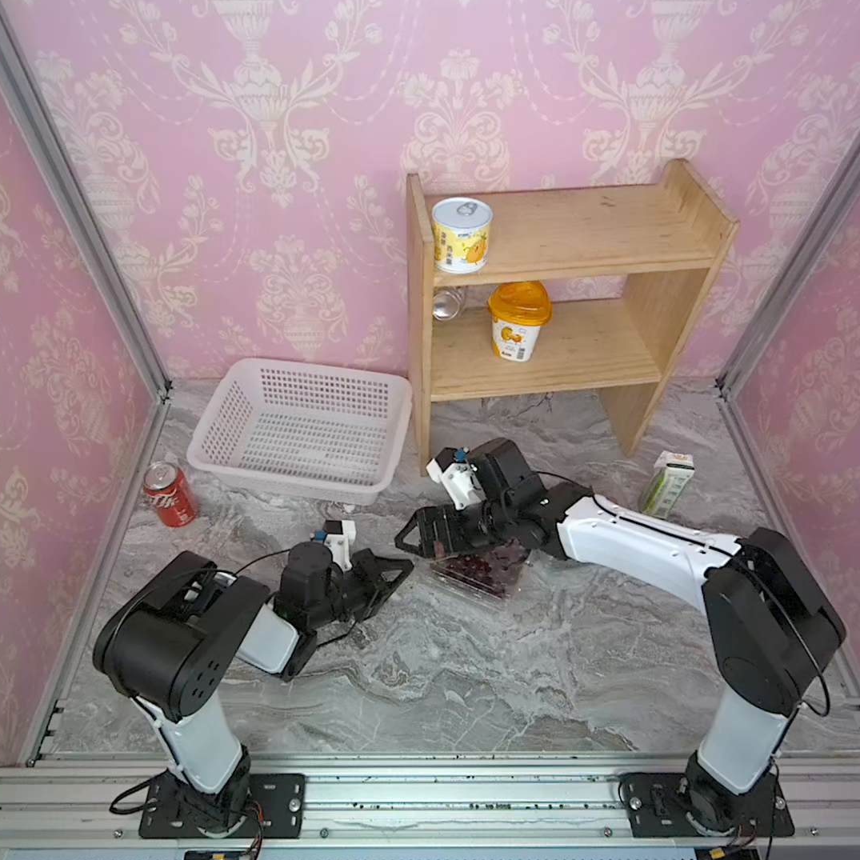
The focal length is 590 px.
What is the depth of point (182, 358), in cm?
122.5
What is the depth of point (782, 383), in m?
1.110
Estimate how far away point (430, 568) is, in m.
0.947
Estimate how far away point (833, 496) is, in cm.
97.6
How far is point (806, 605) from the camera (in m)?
0.495
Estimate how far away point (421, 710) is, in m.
0.831
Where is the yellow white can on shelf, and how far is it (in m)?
(462, 240), 0.724 m
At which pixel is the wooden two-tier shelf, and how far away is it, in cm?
(541, 293), 91.0 cm
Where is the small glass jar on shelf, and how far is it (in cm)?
(447, 301), 96.4 cm
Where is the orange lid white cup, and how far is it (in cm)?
(518, 311), 89.4 cm
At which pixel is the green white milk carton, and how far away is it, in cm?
(673, 471), 92.6 cm
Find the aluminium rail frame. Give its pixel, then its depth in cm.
(550, 822), 74.5 cm
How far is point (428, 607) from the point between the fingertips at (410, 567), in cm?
7.4
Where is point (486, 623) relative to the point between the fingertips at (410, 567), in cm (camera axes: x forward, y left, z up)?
0.0, -11.6, -8.6
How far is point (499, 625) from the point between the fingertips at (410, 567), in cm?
16.2
